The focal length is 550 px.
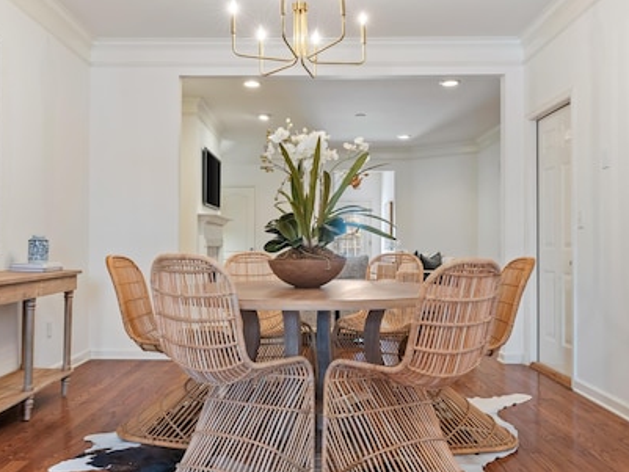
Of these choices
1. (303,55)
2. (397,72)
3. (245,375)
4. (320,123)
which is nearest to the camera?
(245,375)

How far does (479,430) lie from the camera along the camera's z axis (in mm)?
2528

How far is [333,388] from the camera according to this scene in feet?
6.65

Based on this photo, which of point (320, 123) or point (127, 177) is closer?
point (127, 177)

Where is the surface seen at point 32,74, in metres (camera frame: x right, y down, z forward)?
(-1.82, -1.04, 3.49)

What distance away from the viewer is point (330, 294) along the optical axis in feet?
7.37

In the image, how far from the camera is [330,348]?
2483 millimetres

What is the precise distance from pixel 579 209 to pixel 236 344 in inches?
105

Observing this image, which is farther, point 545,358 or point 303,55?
point 545,358

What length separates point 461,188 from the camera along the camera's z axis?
889cm

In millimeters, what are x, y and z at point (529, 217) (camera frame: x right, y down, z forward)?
(1700, -144, 4417)

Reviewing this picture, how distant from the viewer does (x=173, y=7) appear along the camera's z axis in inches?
149

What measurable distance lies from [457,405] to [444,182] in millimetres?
6653

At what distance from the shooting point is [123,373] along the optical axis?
12.6ft

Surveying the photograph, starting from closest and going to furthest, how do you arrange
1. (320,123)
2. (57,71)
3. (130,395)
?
(130,395), (57,71), (320,123)

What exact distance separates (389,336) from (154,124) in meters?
2.68

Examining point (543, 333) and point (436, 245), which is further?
point (436, 245)

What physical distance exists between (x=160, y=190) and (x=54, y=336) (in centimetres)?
141

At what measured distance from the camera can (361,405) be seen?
204 cm

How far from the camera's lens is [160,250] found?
444 centimetres

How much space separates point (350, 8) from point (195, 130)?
113 inches

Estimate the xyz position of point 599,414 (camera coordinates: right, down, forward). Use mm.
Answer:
(1556, 980, 3015)

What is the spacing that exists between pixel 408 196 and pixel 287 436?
756cm
